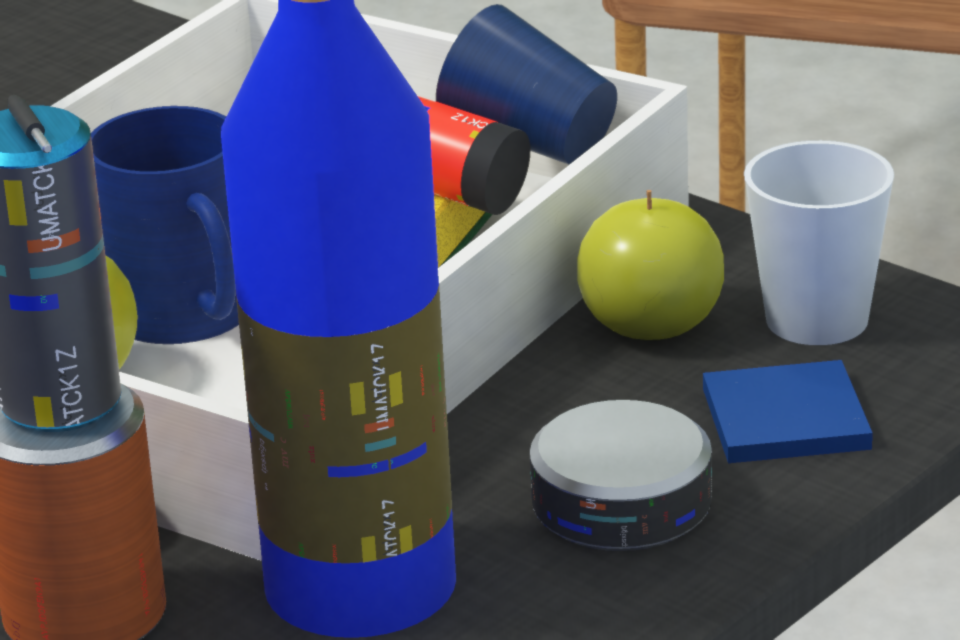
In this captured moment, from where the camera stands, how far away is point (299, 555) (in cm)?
133.9

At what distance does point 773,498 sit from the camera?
143.6cm

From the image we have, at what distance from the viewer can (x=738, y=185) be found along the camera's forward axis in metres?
3.170

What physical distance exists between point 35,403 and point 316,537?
0.449 ft

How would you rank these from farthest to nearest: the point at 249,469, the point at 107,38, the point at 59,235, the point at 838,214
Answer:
the point at 107,38 → the point at 838,214 → the point at 249,469 → the point at 59,235

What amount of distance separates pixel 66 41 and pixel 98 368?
0.671 meters

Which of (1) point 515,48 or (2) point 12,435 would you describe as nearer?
(2) point 12,435

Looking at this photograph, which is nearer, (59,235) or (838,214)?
(59,235)

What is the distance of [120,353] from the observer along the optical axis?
1519mm

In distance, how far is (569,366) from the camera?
1551 millimetres

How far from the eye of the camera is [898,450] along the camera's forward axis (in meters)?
1.468

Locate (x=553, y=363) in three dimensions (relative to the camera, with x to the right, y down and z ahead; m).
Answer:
(0.038, 0.022, 1.554)

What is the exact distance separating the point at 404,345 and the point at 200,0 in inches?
102.80

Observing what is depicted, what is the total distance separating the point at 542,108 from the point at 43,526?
1.406 ft

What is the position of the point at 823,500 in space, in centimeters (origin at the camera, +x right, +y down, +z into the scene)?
(16.2, 8.5, 143.3)

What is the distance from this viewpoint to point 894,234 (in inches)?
127.04

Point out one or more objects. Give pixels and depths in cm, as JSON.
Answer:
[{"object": "cup", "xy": [818, 236], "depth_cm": 151.7}, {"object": "can", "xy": [621, 475], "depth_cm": 139.5}]

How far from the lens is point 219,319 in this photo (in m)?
1.560
